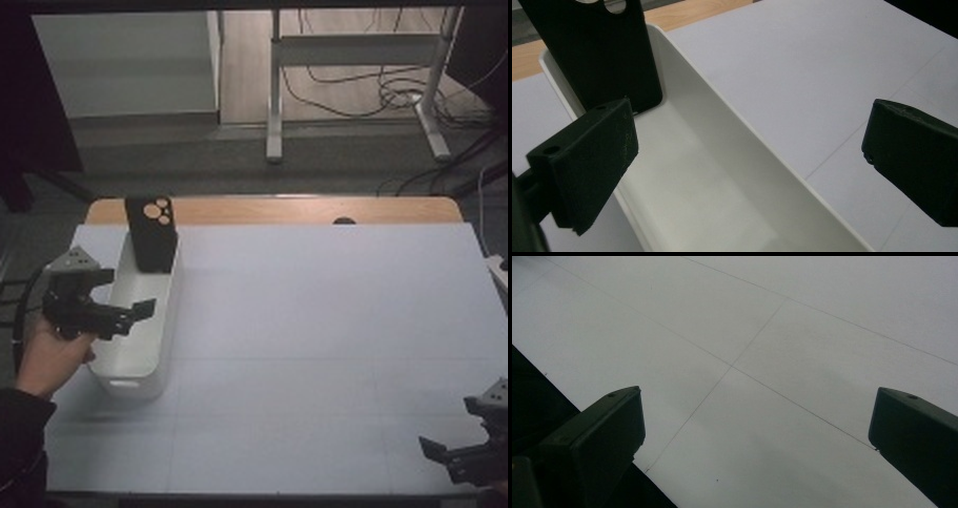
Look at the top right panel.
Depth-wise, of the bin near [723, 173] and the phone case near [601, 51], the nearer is the phone case.
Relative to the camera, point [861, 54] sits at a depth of 39.6cm.
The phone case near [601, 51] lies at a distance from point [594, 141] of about 16.5cm.
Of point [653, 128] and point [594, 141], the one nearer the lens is point [594, 141].
